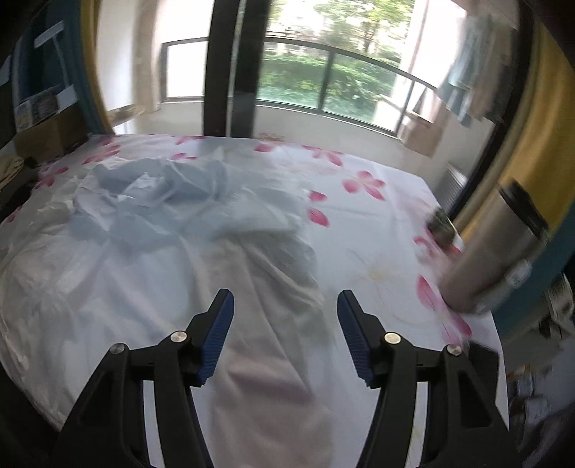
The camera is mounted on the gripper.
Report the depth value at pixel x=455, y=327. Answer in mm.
194 mm
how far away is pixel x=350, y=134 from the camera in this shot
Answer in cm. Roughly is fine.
164 cm
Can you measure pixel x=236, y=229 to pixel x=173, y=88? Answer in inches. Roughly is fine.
83 in
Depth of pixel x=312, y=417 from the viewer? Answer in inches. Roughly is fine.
5 in
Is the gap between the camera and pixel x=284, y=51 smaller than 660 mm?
no
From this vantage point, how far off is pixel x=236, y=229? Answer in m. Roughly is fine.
0.26 m
